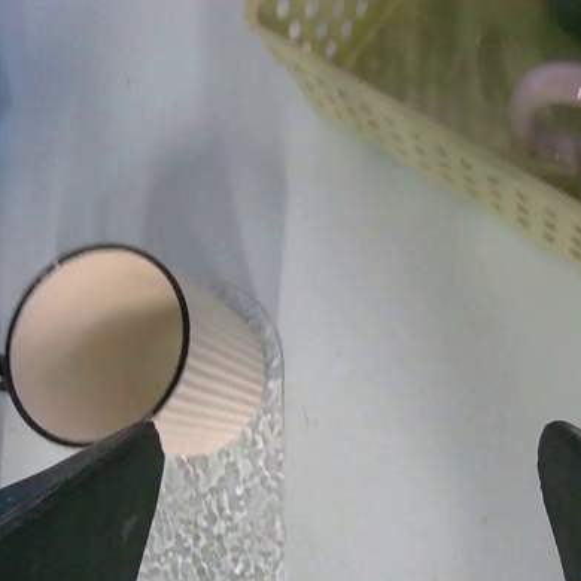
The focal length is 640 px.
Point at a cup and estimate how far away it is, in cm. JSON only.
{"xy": [131, 350], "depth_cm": 32.9}
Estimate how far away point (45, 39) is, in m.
0.444
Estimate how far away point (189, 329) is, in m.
0.258
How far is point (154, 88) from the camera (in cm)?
41.0
